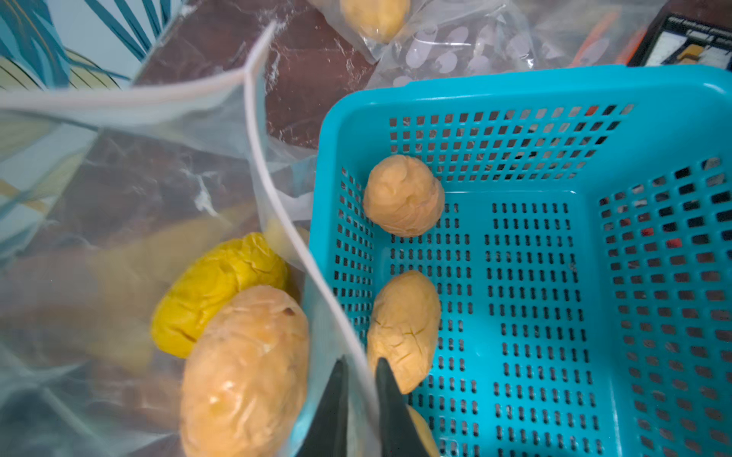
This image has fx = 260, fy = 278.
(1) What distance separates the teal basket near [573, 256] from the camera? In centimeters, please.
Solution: 23.8 cm.
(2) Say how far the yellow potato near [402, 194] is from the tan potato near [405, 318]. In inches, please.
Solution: 3.4 in.
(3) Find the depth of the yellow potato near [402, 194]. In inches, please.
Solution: 7.8 in.
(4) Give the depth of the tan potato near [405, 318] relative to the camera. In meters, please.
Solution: 0.192 m.
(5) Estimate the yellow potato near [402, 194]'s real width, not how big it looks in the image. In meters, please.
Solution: 0.071 m.
